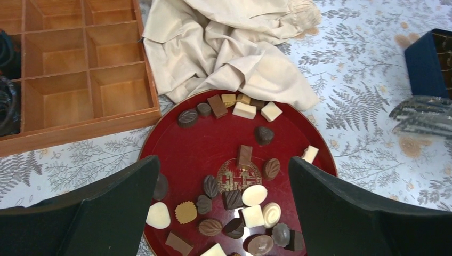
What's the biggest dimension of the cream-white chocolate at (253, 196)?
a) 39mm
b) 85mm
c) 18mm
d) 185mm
a
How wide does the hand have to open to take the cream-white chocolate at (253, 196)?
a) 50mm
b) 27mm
b
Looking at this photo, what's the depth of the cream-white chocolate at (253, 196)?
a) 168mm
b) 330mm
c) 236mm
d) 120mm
b
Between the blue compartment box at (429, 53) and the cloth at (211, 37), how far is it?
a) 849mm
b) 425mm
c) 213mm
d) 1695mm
b
